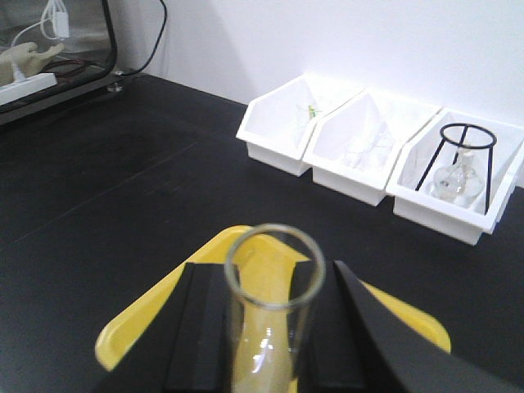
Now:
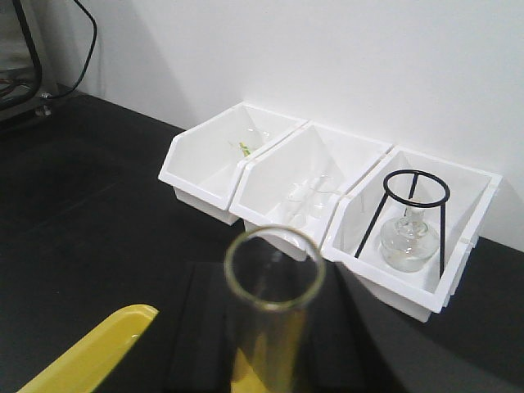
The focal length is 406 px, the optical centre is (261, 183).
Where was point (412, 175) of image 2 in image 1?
[462, 127]
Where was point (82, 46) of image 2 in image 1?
[150, 28]
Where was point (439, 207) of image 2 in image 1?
[488, 149]
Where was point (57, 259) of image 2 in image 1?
[160, 198]
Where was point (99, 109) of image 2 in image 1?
[163, 87]
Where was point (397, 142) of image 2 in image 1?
[445, 105]
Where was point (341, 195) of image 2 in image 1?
[403, 143]
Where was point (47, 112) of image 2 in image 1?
[118, 88]
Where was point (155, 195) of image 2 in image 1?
[229, 153]
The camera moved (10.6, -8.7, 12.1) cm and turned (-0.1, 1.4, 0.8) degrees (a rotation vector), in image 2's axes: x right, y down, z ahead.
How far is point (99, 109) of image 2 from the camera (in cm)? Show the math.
Match in image 1: (163, 87)
Lens distortion: small
Without the rotation = (163, 87) rotated by (0.1, -1.4, -0.8) degrees = (151, 87)
Disparity in x = 151 - 99 = 52 px
Pixels from centre = 151 - 261 = -110 px
Depth = (focal length * move right - pixels from centre * move ahead) / disparity = (406 * 10.6 - (-110) * 12.1) / 52 = (4303.6 - (-1331)) / 52 = 5634.6 / 52 = 108.4 cm
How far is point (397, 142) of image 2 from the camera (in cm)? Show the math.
Match in image 1: (445, 105)
Lens distortion: small
Without the rotation = (445, 105) rotated by (0.1, -1.4, -0.8) degrees = (432, 103)
Disparity in y = 103 - 142 = -39 px
Pixels from centre = 103 - 183 = -80 px
Depth = (focal length * move down - pixels from centre * move ahead) / disparity = (406 * (-8.7) - (-80) * 12.1) / (-39) = (-3532.2 - (-968)) / (-39) = -2564.2 / (-39) = 65.7 cm
